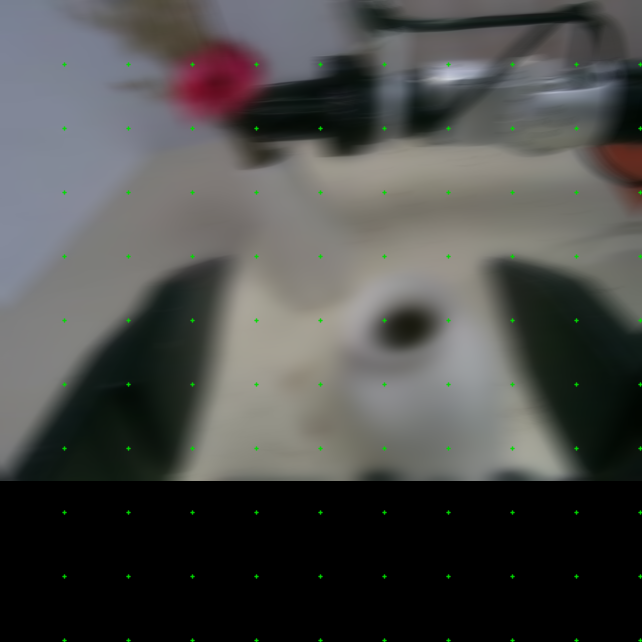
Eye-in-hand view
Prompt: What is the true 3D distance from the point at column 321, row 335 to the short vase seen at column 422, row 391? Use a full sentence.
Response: The straight-line distance between the point at column 321, row 335 and the short vase seen at column 422, row 391 is 7.1 inches.

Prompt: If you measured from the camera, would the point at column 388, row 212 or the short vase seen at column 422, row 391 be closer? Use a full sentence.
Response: Of the point at column 388, row 212 and the short vase seen at column 422, row 391, the shallower in depth is the short vase seen at column 422, row 391.

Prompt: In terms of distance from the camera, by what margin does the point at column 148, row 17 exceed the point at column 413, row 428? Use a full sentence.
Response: The extra depth of the point at column 148, row 17 over the point at column 413, row 428 is 3.2 inches.

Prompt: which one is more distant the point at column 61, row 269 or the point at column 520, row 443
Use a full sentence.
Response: Of the pair the point at column 61, row 269 and the point at column 520, row 443, the one farther out is the point at column 61, row 269.

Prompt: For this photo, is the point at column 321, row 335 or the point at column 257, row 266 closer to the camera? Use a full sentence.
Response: The point at column 321, row 335 and the point at column 257, row 266 differ in depth, and the closer of them is the point at column 321, row 335.

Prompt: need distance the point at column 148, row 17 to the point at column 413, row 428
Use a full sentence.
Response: distance from the point at column 148, row 17 to the point at column 413, row 428 is roughly 11.1 inches

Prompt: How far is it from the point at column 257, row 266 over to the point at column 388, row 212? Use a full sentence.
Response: The estimated distance from the point at column 388, row 212 to the point at column 257, row 266 is 6.1 inches.

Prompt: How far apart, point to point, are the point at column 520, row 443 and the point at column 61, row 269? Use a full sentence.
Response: The segment joining the point at column 520, row 443 and the point at column 61, row 269 has a length of 25.7 inches.

